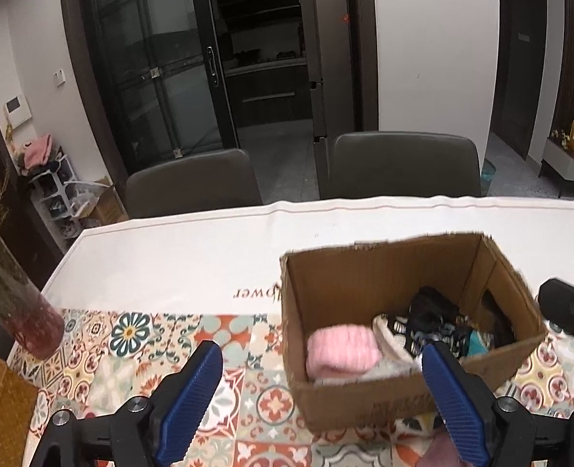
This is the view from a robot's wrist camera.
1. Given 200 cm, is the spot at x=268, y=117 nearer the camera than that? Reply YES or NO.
NO
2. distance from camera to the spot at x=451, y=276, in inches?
Approximately 12.9 in.
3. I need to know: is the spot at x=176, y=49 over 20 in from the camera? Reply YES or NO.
YES
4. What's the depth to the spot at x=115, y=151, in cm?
About 158.6 cm from the camera.
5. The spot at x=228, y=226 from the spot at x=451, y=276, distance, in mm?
Best guess: 463 mm.
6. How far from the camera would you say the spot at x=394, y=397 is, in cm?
Around 21.3 cm.
